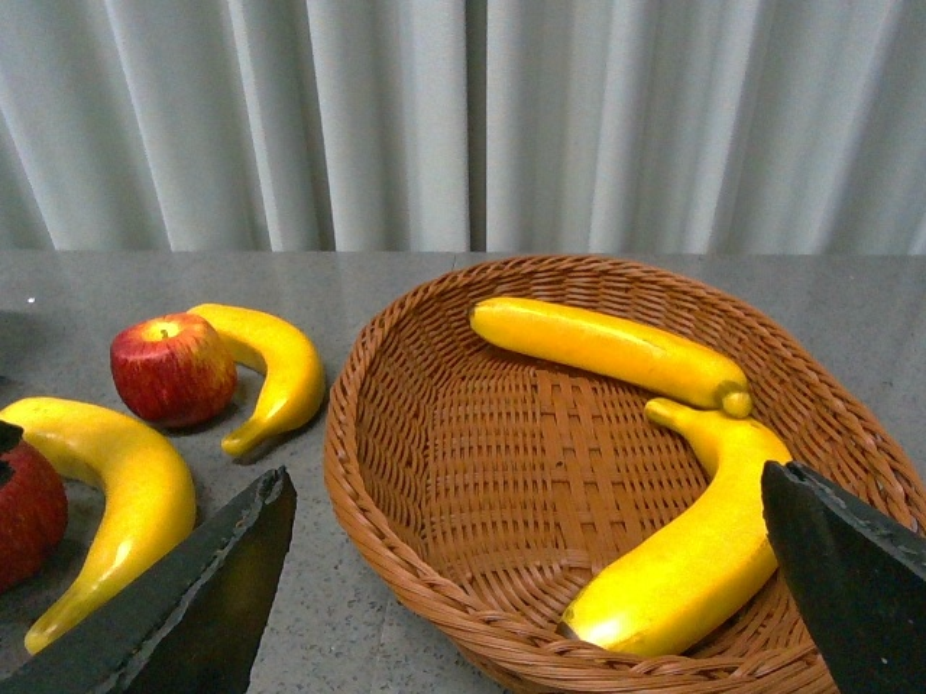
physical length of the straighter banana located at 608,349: 17.9 centimeters
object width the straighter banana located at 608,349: 3.9 centimeters
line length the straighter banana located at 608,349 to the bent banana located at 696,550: 17.2 centimeters
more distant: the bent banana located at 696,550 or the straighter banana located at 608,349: The straighter banana
